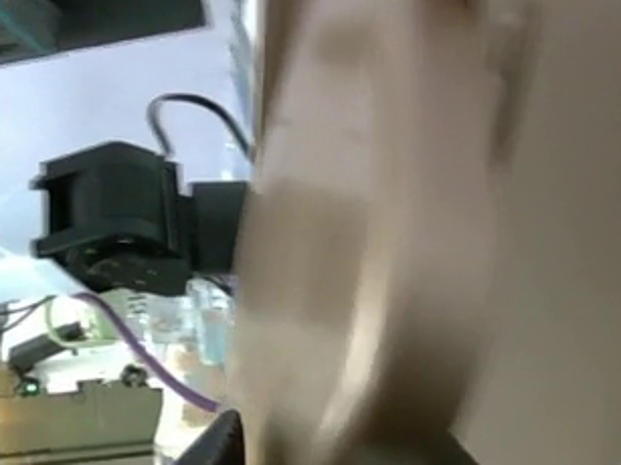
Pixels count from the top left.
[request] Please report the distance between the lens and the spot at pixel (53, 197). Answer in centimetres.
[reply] 48.9 cm
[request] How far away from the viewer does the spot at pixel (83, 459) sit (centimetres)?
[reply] 564.0 cm
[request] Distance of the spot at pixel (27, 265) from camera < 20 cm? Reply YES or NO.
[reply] NO
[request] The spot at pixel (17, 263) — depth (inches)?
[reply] 18.9 in
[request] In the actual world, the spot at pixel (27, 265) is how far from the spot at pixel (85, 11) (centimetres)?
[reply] 20.3 cm
